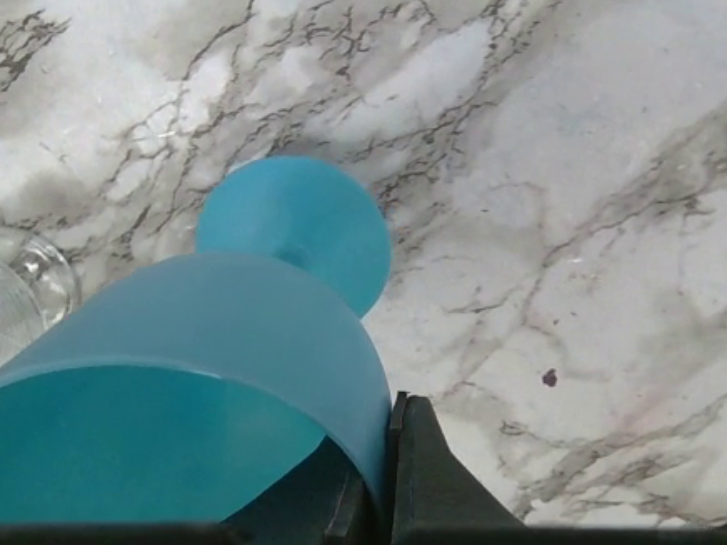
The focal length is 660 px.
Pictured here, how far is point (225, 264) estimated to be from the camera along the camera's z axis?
0.429 ft

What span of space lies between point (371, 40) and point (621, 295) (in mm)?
161

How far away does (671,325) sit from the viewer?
0.307 metres

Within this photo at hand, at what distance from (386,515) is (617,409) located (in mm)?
278

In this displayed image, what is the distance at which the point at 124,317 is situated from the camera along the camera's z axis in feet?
0.346

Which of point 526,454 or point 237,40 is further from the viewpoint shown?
point 526,454

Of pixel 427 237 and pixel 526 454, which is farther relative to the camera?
pixel 526 454

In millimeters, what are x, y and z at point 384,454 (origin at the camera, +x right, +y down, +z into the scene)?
(3, 30, 106)

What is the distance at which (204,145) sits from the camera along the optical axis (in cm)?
28.2

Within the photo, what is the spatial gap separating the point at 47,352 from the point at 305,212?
0.523 feet

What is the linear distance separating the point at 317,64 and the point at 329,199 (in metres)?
0.059

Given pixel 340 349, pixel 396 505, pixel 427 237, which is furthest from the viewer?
pixel 427 237

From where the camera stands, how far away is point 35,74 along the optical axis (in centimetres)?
27.4

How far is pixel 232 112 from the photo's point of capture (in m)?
0.277

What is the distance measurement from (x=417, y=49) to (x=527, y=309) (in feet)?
0.411

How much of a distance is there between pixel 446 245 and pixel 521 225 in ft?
0.114

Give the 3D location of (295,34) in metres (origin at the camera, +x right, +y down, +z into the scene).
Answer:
(-0.026, -0.093, 0.268)

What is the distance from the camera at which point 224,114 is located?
27.8 centimetres

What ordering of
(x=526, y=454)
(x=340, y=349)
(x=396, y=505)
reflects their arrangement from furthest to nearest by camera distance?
(x=526, y=454)
(x=340, y=349)
(x=396, y=505)

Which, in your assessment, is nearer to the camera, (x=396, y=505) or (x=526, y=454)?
(x=396, y=505)

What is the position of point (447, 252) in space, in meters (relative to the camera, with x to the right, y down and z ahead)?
(0.038, -0.009, 0.296)

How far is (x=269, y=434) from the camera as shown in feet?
0.524

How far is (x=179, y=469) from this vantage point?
15.3cm
